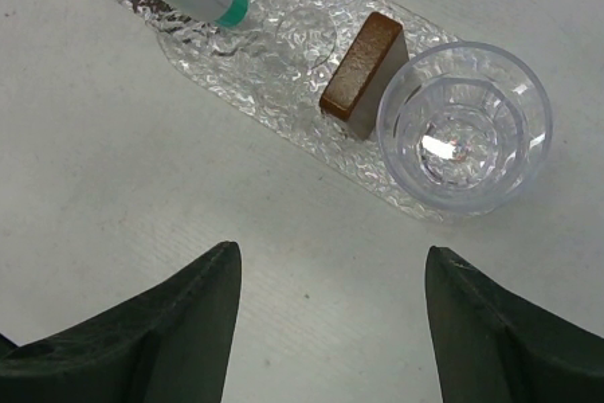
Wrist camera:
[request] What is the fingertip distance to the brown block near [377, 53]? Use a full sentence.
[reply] Right now, the brown block near [377, 53] is 15.7 cm from the gripper tips.
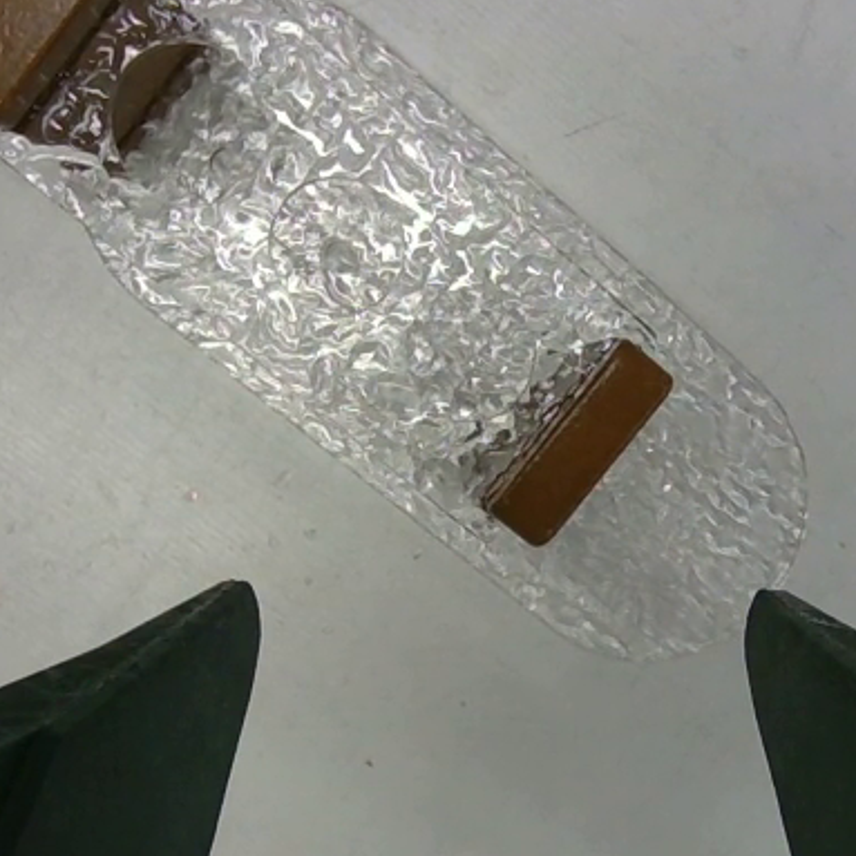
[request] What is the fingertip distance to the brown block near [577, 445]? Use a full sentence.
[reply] Right now, the brown block near [577, 445] is 9.1 cm from the gripper tips.
